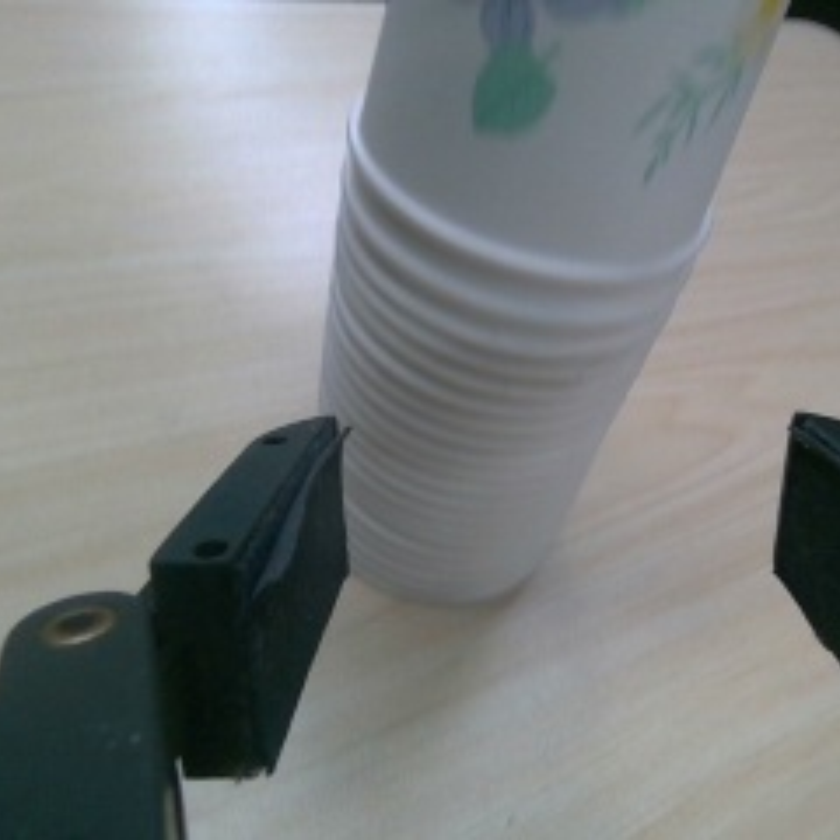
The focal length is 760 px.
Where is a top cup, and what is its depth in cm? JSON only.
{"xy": [554, 110], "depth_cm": 11.1}
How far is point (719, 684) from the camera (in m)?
0.21
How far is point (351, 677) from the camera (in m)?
0.18
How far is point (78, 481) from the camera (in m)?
0.20
